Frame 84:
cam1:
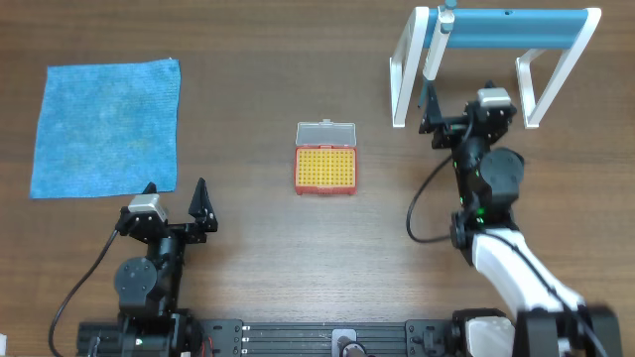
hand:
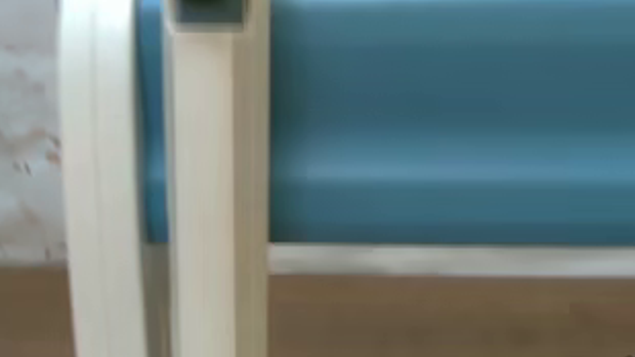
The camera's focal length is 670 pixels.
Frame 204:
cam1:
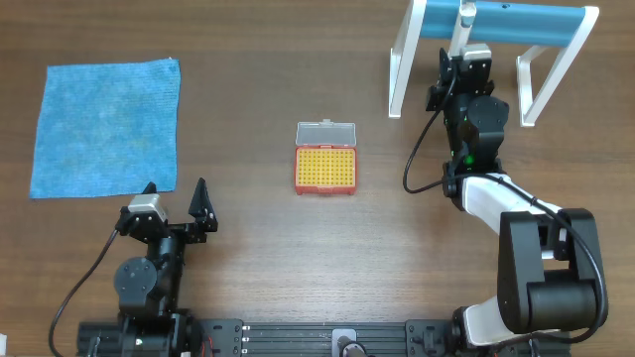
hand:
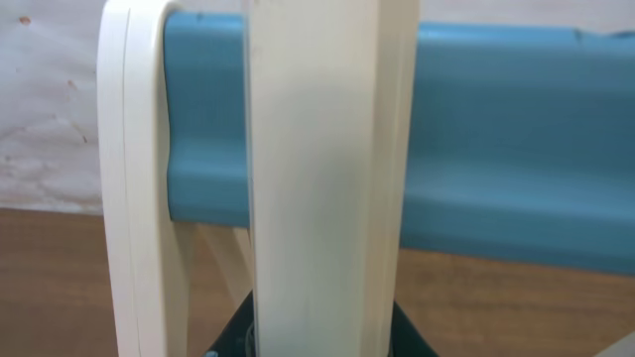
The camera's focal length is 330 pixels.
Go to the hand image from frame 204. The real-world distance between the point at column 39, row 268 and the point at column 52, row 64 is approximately 23.9 cm.
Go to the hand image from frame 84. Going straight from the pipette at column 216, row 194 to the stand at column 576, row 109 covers 9.3 cm.
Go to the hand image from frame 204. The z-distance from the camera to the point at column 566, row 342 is 30.5 cm.
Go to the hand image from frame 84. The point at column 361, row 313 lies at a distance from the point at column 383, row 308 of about 1.7 cm.
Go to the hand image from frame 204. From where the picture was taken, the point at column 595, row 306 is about 34.3 cm away.
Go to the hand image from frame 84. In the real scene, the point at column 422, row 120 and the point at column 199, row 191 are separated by 6.1 cm, point to point.
